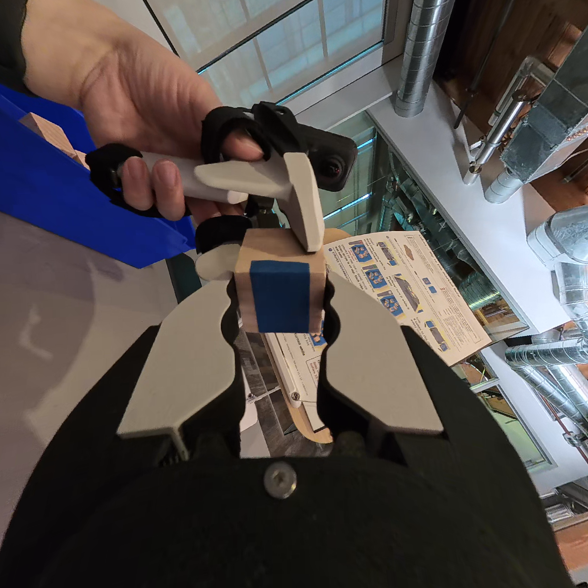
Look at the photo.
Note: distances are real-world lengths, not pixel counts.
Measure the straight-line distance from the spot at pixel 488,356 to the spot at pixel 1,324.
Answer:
The distance is about 428.2 centimeters.
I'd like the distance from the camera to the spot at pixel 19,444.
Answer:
The spot at pixel 19,444 sits about 19.3 centimeters away.
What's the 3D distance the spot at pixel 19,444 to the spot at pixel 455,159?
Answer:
Looks like 358.0 centimeters.
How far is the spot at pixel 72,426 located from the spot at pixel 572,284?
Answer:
Close to 310.0 centimeters.
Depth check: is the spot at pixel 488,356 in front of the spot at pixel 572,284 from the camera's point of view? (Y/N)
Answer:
N
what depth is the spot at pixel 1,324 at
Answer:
It's 21.3 centimeters away.
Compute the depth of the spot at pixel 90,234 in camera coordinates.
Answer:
Looks like 31.5 centimeters.
